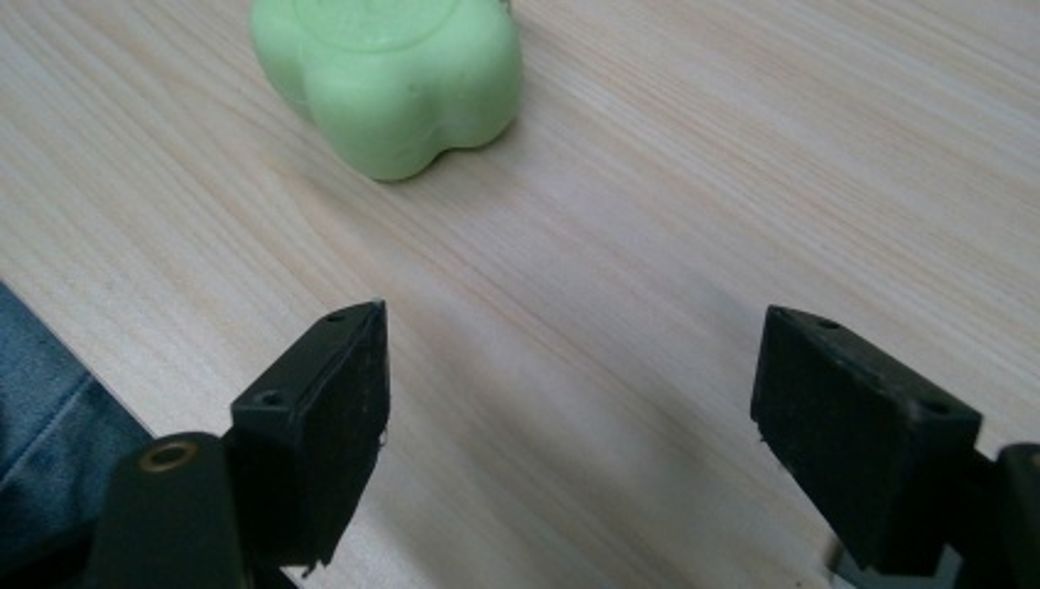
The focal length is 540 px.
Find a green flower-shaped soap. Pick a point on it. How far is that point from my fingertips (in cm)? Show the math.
Where the fingertips would meet: at (561, 325), depth ≈ 11.2 cm
Green flower-shaped soap: at (396, 69), depth ≈ 11.3 cm
Forward = object depth − fingertip depth = 11.3 − 11.2 = 0.1 cm
Right of the fingertips ≈ -3.5 cm
Down from the fingertips ≈ -5.4 cm
Total distance = √(forward² + right² + down²) = √(0.1² + (-3.5)² + (-5.4)²) = 6.4 cm
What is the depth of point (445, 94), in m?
0.118
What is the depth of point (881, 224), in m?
0.137
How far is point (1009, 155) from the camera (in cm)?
14.2
